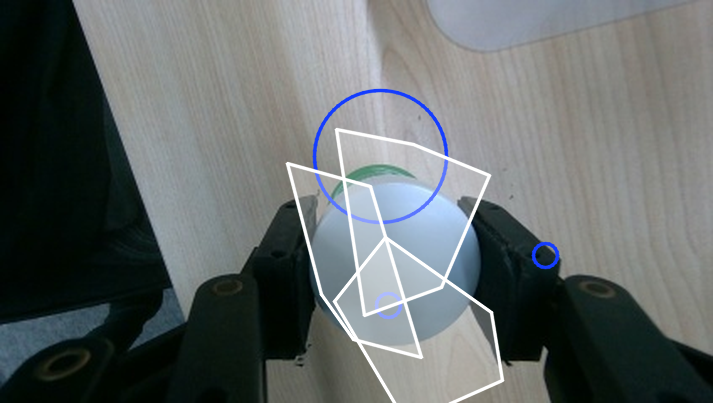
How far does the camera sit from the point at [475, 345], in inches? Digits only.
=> 7.5
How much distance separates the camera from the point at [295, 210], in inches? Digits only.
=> 3.8
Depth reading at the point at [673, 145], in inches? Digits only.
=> 7.0
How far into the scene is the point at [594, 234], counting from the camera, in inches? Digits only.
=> 7.3
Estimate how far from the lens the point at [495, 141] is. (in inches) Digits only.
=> 7.0
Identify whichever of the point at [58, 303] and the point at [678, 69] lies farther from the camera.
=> point at [58, 303]
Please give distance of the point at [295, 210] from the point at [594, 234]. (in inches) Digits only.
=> 6.4
